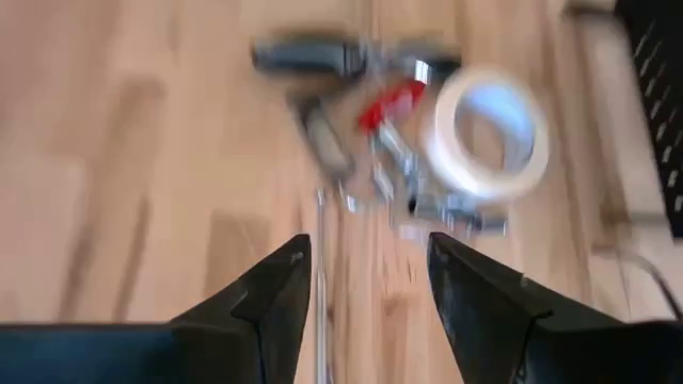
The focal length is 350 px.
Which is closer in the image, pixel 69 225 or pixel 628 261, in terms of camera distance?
pixel 69 225

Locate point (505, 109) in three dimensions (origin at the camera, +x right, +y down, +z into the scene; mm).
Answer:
(151, -76, 314)

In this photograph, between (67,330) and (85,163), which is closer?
(67,330)

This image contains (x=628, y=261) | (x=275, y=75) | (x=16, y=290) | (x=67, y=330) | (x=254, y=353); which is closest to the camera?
(x=67, y=330)

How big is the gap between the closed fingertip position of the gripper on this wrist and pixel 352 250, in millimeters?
166

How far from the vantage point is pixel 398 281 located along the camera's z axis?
27.6cm

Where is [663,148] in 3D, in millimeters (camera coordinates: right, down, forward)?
(339, -46, 359)

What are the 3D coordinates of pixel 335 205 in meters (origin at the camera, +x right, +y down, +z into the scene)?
(-0.004, 0.010, 0.278)

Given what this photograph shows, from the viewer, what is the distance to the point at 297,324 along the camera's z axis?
0.083m

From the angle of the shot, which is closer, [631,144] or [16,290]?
[16,290]

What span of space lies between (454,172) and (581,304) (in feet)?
0.716

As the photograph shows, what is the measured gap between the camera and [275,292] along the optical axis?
66mm

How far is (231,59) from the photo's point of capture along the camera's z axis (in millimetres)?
286

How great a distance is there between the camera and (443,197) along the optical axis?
283 mm

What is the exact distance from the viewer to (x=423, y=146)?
0.298 meters

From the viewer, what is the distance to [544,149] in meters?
0.296

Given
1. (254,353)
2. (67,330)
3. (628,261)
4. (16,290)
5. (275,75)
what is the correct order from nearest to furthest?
(67,330)
(254,353)
(16,290)
(275,75)
(628,261)

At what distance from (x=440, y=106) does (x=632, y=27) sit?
30.2 cm

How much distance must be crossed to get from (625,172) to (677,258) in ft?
0.334

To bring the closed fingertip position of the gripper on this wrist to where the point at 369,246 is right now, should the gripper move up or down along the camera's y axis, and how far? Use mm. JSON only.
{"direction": "down", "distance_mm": 25}

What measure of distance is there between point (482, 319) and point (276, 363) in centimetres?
4.7

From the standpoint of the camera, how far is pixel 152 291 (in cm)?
23.0

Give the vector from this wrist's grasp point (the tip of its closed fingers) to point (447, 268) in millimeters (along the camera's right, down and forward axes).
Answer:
(20, 3, -12)

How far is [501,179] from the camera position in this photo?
0.901 ft

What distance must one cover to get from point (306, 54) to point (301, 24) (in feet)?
0.175

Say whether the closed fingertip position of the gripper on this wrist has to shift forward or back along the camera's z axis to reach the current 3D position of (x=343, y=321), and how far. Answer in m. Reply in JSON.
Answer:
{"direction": "forward", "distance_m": 0.149}
